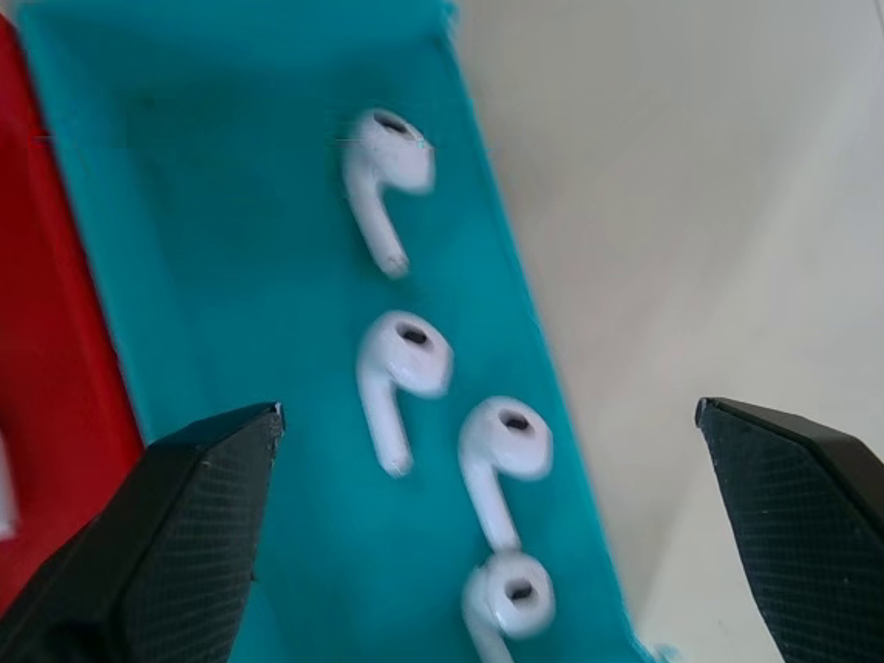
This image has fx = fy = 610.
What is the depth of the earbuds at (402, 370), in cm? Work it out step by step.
Real size: about 3.0 cm
Endpoints: (371, 434), (426, 322)
Size in pixels = sqrt((426 - 371)^2 + (434 - 322)^2) = 125 px
Distance = focal length * real size / size in pixels = 610 * 3.0 / 125 = 14.6 cm
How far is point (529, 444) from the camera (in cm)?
14.2
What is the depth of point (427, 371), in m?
0.140
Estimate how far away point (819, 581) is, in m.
0.071
